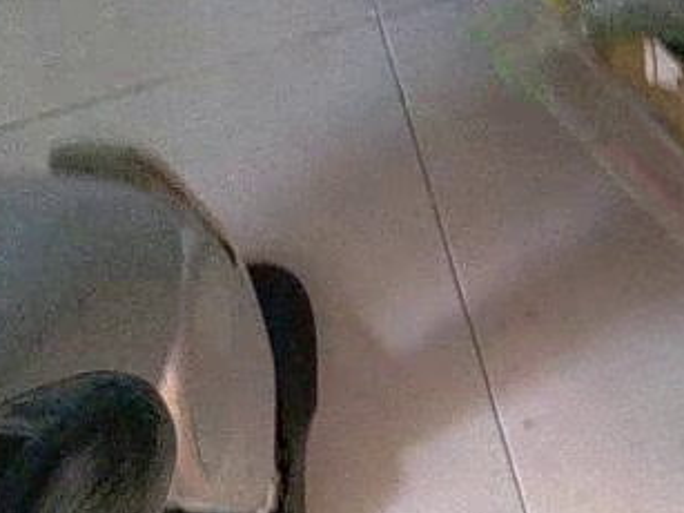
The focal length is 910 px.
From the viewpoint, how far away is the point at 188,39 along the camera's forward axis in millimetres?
634

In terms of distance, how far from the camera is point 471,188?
62.4 cm

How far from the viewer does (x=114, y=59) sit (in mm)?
636

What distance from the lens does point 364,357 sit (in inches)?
24.62

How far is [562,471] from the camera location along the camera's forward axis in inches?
24.05

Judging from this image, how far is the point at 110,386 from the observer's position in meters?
0.095

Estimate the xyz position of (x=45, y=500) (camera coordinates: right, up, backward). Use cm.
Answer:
(-2.4, -2.0, -7.3)

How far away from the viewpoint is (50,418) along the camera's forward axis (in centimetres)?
8.3

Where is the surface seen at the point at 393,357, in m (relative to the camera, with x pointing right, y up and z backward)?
(0.036, -0.071, -0.625)

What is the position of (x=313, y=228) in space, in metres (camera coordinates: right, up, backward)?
(-0.019, 0.018, -0.631)

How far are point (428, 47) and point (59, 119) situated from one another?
0.255 metres

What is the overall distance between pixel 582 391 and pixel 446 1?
0.281m

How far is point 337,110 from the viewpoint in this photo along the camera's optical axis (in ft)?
2.068

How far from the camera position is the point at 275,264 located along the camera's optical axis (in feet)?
2.075

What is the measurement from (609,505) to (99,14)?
482 mm
